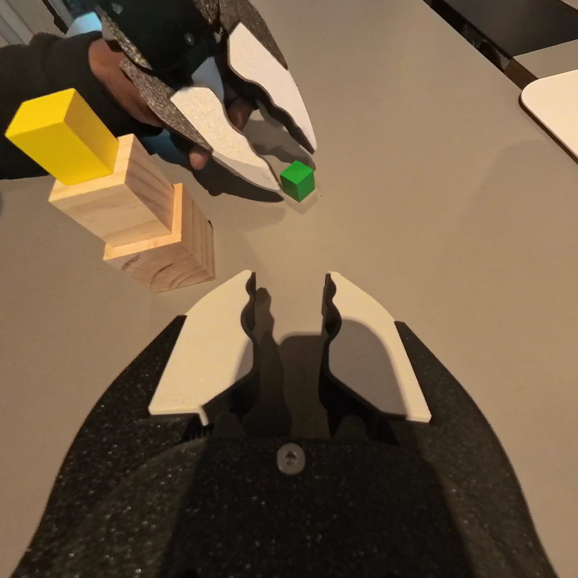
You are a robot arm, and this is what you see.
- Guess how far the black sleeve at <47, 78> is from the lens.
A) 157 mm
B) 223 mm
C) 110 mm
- B) 223 mm
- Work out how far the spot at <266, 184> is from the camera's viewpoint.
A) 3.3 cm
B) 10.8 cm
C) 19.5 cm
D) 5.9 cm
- C) 19.5 cm
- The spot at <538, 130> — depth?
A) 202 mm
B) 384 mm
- A) 202 mm
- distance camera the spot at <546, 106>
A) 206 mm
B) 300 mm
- A) 206 mm
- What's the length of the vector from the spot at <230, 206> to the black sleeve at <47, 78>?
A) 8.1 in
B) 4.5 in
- A) 8.1 in
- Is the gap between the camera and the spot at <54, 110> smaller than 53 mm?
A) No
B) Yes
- A) No
